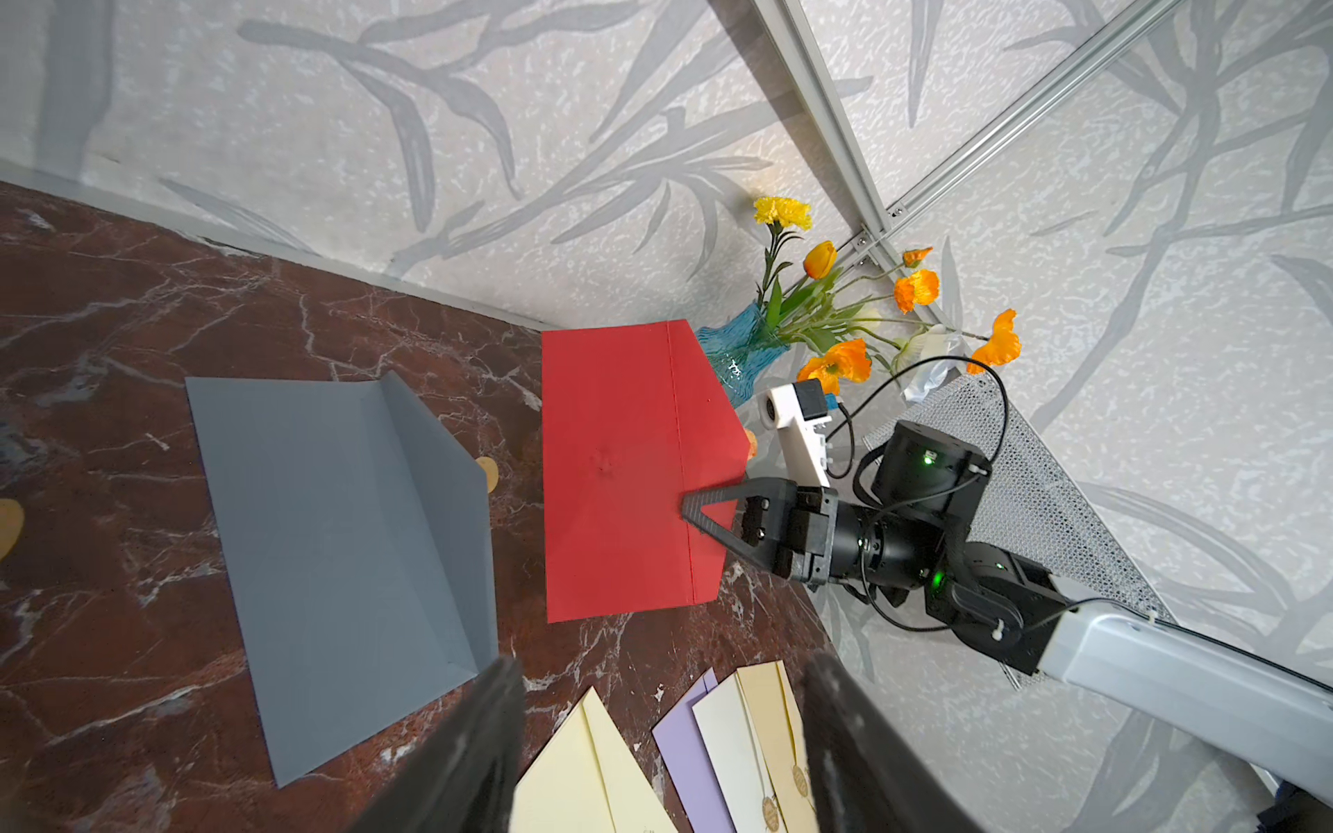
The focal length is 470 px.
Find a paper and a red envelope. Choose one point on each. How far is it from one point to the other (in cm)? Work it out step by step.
Paper: at (344, 484), depth: about 31.4 cm
Red envelope: at (641, 426), depth: about 35.6 cm
Gap across the image: about 20.0 cm
Depth gap = 35.6 - 31.4 = 4.2 cm
Straight-line distance = sqrt(gap across the image^2 + depth gap^2) = sqrt(20.0^2 + 4.2^2) = 20.4 cm
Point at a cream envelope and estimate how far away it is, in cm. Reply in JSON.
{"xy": [733, 747], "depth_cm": 44.8}
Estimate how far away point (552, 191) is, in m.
0.481
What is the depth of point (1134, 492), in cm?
61.0
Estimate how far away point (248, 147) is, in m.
0.335
